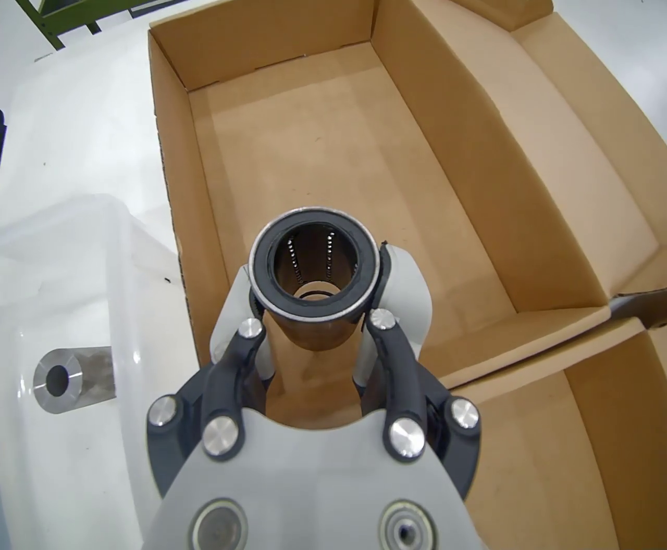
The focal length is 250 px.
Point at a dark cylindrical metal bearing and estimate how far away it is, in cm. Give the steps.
Location: (312, 313)
Opposite edges: (269, 312), (369, 232)
Apparent span = sqrt((369 - 269)^2 + (312 - 232)^2) = 128 px
Actual span: about 5.3 cm
Depth = focal length * actual span / apparent span = 250 * 5.3 / 128 = 10.4 cm
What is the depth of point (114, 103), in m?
0.26
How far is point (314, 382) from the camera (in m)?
0.17
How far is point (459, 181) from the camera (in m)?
0.19
